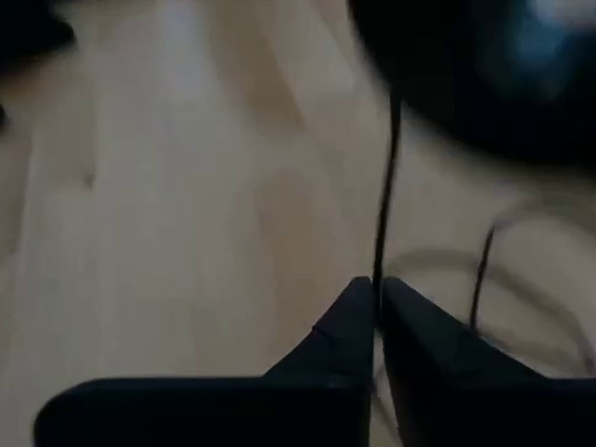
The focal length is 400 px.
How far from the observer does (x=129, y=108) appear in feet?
0.929

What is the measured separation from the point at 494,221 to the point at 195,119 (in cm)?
19.1

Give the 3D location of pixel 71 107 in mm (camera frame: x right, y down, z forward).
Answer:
(-156, -80, 294)

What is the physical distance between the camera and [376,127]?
0.237 metres

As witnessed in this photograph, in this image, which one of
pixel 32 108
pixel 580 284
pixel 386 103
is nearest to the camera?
pixel 580 284

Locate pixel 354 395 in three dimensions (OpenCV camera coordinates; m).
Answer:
(0.005, 0.015, 0.034)

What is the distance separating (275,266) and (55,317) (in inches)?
4.27

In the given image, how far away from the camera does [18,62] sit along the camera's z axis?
33.3 centimetres

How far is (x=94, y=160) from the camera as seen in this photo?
260 millimetres

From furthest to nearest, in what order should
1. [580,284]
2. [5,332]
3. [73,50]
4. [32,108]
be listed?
[73,50]
[32,108]
[5,332]
[580,284]

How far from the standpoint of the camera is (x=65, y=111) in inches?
11.51

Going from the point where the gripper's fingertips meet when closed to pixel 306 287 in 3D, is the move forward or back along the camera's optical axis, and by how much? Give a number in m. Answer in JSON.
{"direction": "forward", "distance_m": 0.082}

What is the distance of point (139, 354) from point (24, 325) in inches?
2.50

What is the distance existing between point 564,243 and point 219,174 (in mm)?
184

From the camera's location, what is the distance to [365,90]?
25.6 cm

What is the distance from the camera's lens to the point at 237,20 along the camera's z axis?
32.4 cm

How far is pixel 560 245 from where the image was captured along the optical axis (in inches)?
7.00

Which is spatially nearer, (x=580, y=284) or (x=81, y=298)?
(x=580, y=284)

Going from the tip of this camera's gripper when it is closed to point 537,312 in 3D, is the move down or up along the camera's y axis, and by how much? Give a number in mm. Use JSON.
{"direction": "down", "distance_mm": 19}

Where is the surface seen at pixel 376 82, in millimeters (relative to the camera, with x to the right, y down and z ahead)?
(52, -92, 258)

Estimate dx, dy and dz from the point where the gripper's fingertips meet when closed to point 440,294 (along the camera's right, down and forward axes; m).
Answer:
(0.043, 0.013, 0.068)

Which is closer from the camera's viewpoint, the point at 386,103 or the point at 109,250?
the point at 109,250

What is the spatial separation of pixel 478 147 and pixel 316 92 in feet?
0.357

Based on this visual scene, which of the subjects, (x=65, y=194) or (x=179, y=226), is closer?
(x=179, y=226)

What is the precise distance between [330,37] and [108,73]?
6.51 inches

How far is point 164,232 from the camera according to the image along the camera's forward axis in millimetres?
221

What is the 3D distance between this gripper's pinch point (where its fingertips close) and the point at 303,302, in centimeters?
8.2
